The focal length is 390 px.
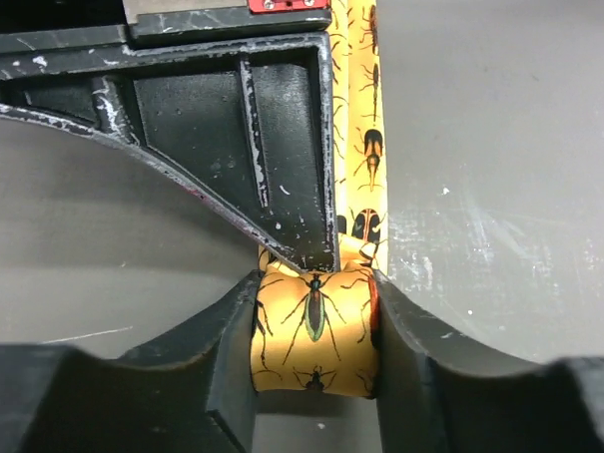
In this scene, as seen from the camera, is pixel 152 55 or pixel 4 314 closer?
pixel 152 55

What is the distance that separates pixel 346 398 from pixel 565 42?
0.747ft

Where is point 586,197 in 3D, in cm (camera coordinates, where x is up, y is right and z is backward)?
(1.4, 13.3, -17.7)

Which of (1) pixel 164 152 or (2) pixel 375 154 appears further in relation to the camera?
(2) pixel 375 154

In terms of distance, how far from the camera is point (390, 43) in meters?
0.208

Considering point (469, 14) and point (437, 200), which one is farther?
point (469, 14)

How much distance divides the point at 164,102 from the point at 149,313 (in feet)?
0.266

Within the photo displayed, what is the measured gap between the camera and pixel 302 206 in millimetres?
117

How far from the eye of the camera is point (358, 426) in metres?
0.136

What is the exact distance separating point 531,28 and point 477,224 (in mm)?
135

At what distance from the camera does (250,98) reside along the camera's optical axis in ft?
0.348

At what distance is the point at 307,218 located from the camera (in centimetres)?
11.8

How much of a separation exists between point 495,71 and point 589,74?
0.180 feet

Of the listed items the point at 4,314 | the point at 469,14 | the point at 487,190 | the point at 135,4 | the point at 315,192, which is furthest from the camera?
the point at 469,14

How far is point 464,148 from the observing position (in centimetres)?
18.4

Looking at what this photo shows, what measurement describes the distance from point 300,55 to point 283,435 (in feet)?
0.399

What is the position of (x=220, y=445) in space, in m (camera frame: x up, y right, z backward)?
(-0.048, -0.018, -0.085)

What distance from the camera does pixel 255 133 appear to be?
109mm

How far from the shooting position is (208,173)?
111mm

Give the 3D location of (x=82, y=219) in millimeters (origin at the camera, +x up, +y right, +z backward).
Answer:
(3, -90, -161)

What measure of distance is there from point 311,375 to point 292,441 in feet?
0.124

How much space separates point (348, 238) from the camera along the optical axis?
0.138 meters

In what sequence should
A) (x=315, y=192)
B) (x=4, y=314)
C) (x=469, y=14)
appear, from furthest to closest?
(x=469, y=14)
(x=4, y=314)
(x=315, y=192)
